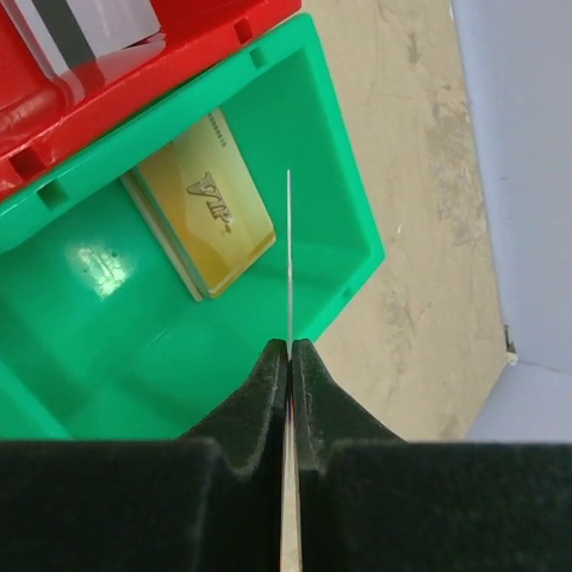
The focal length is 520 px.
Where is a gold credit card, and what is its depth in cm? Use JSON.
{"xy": [191, 187], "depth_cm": 24.4}
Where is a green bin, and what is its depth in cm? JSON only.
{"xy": [30, 309], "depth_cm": 21.3}
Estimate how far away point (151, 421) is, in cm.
21.1
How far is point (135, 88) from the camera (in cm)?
15.3
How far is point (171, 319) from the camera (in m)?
0.264
